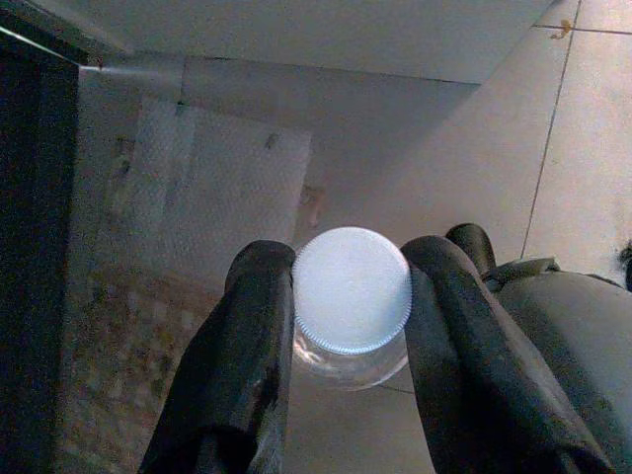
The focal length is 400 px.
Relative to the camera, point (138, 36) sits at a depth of 58.5 centimetres.
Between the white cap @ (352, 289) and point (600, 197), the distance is 62.6 centimetres.
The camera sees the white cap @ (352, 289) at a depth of 8.8 centimetres.
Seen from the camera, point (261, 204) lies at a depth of 64.0 centimetres.
